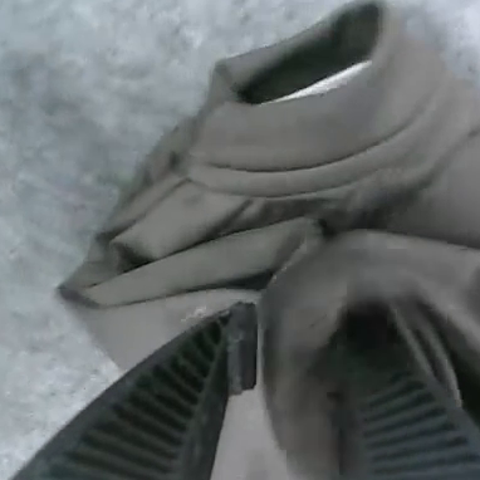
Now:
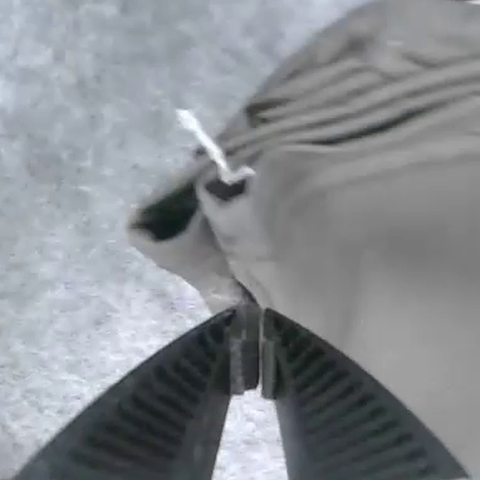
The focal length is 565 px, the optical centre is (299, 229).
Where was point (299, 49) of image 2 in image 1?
[138, 173]
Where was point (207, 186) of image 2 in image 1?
moved
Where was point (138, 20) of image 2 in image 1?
out of view
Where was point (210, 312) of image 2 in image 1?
hidden
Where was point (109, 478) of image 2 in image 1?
on the gripper
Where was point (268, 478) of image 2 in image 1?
out of view
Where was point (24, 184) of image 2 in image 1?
out of view
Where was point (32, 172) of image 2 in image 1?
out of view
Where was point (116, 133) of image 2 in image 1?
out of view
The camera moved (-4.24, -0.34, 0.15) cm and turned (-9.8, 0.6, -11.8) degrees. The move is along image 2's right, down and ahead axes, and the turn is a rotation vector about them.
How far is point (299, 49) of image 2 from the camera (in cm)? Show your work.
In image 1: (138, 173)
Lens distortion: small
Corrected for the turn = (138, 173) rotated by (9.8, -0.6, 11.8) degrees = (151, 39)
Parallax in x = 151 − 299 = -148 px
Pixels from centre = 151 − 299 = -148 px
Depth = (focal length × move right − pixels from centre × move ahead) / parallax = (565 × (-4.24) − (-148) × 0.15) / (-148) = (-2395.6 − (-22.2)) / (-148) = -2373.4 / (-148) = 16.0 cm
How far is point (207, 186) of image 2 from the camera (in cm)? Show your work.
In image 1: it moved, so can't triangulate
Depth by eye ≈ 17.9 cm
